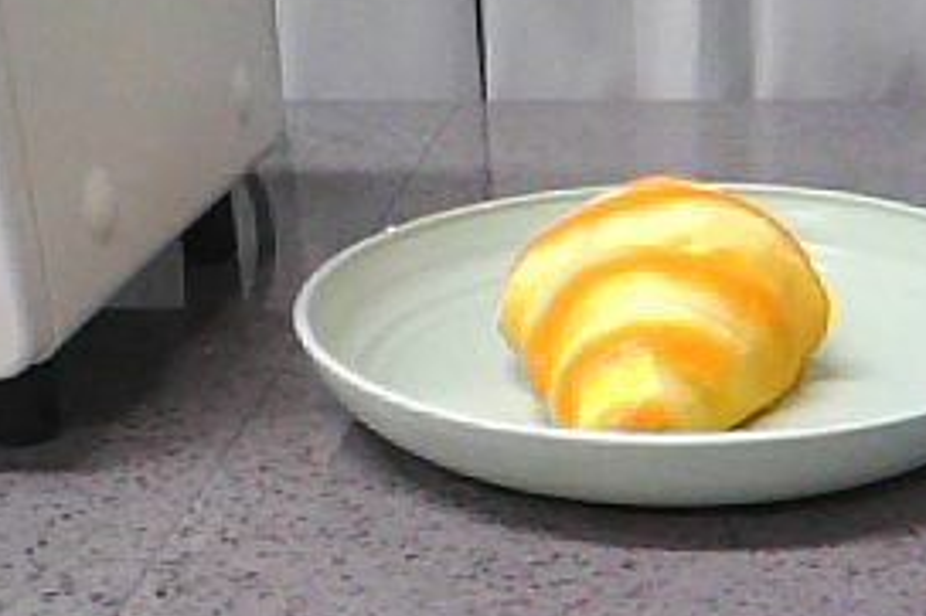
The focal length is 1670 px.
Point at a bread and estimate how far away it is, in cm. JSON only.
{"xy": [662, 308], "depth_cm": 38.9}
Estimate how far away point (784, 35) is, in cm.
74.6
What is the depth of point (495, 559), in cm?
35.8
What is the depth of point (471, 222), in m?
0.503
